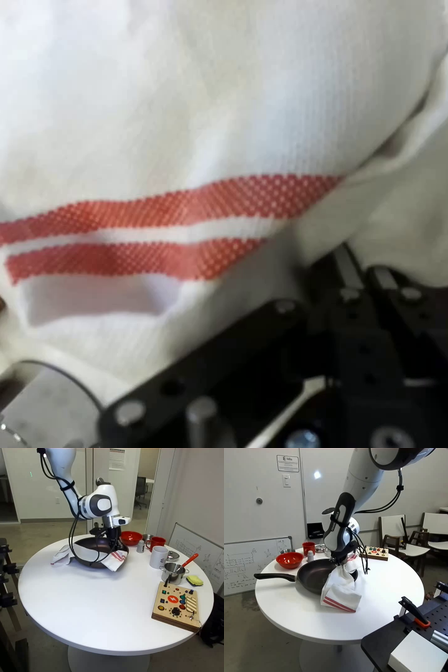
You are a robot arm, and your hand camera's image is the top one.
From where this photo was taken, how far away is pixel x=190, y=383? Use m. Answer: 0.095 m.
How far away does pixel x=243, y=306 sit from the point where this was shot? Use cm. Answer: 13.7 cm.
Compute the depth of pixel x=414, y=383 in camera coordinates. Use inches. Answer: 3.7 in.
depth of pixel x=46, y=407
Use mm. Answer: 302 mm.
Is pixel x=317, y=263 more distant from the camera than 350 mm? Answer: Nope.
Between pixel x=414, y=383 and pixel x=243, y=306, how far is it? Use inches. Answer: 2.2 in.
